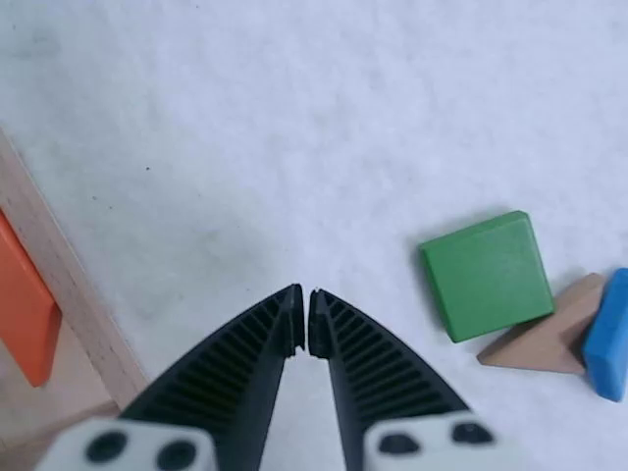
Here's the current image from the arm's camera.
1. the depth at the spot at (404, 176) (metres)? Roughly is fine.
0.16 metres.
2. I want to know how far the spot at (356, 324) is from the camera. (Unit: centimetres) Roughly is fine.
11 centimetres.
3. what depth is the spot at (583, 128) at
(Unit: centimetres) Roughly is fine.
15 centimetres.
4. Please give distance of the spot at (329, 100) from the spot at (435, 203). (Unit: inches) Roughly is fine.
2 inches.
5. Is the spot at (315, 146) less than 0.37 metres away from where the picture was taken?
Yes.
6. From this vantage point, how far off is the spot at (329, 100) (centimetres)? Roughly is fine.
15 centimetres.
